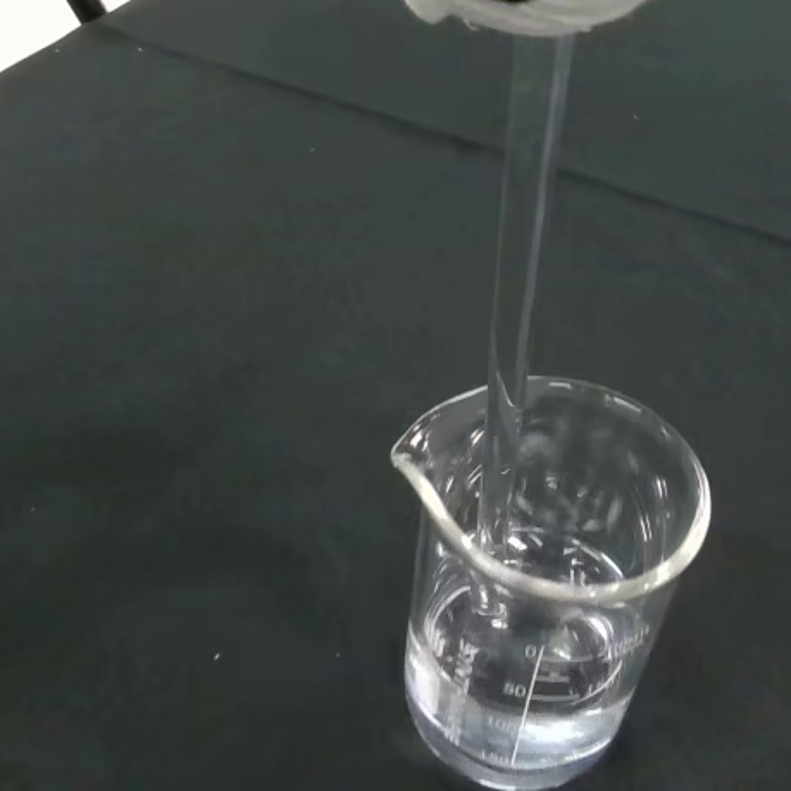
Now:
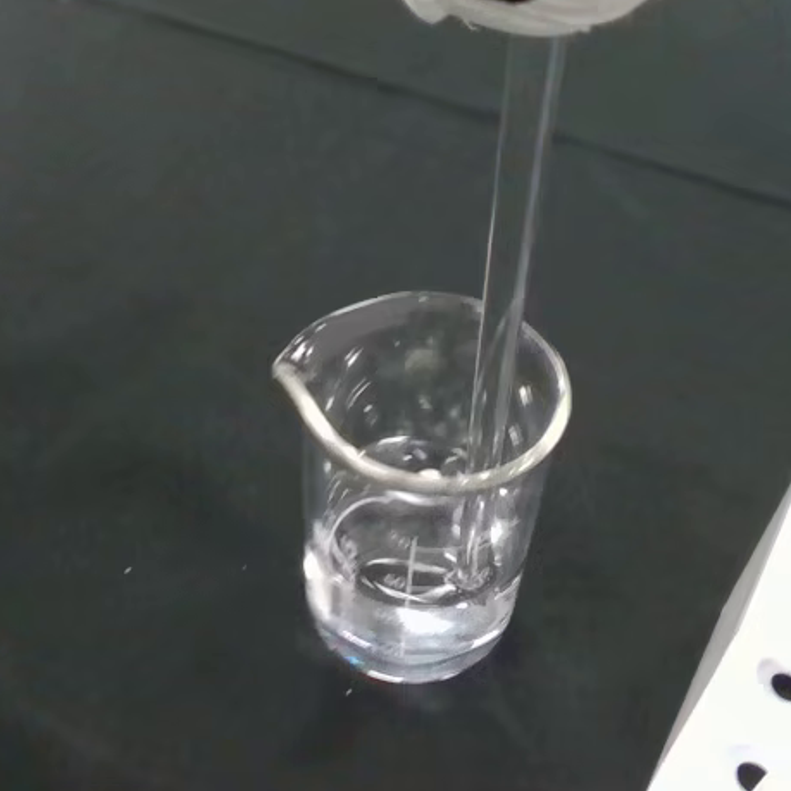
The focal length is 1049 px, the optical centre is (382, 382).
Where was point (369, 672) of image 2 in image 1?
[475, 779]
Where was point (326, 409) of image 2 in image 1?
[441, 501]
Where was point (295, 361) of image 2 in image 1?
[412, 448]
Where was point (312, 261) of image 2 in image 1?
[396, 325]
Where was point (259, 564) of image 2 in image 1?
[352, 653]
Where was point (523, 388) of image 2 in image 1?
[657, 482]
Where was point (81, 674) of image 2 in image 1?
[170, 771]
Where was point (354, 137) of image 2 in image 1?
[433, 195]
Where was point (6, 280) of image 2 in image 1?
[85, 341]
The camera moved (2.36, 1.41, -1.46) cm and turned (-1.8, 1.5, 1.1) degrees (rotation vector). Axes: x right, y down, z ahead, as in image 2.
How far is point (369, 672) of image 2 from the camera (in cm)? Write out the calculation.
In image 1: (475, 779)
Lens distortion: small
With the camera's turn undone = (475, 779) rotated by (1.8, -1.5, -1.1) degrees = (454, 739)
Parallax in x = 454 - 369 = 85 px
Pixels from centre = 454 - 382 = 72 px
Depth = (focal length · move right - pixels from centre · move ahead) / parallax = (1049 · 2.36 - 72 · (-1.46)) / 85 = (2475.64 - (-105.12)) / 85 = 2580.76 / 85 = 30.4 cm
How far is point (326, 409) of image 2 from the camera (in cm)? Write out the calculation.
In image 1: (441, 501)
Lens distortion: small
With the camera's turn undone = (441, 501) rotated by (1.8, -1.5, -1.1) degrees = (415, 467)
Parallax in x = 415 - 326 = 89 px
Pixels from centre = 415 - 382 = 33 px
Depth = (focal length · move right - pixels from centre · move ahead) / parallax = (1049 · 2.36 - 33 · (-1.46)) / 89 = (2475.64 - (-48.18)) / 89 = 2523.82 / 89 = 28.4 cm
